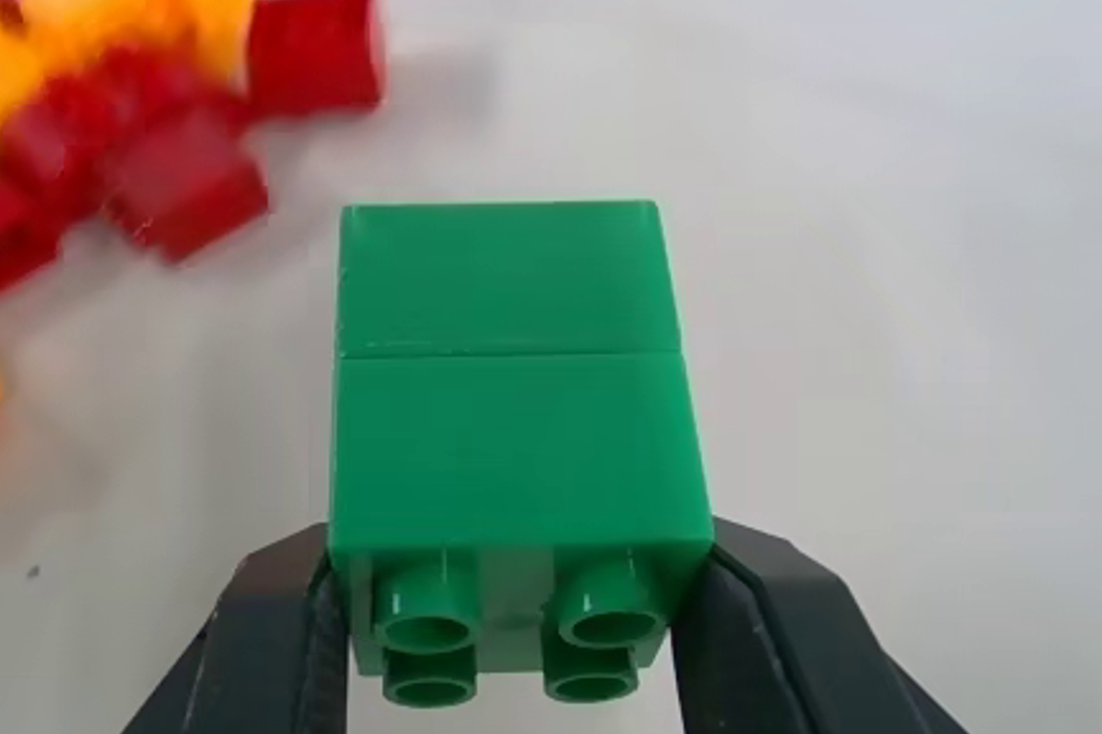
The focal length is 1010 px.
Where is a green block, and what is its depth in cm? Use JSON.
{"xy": [440, 279], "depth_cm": 9.8}
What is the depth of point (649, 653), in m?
0.098
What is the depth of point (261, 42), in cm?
24.0
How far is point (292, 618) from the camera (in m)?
0.076
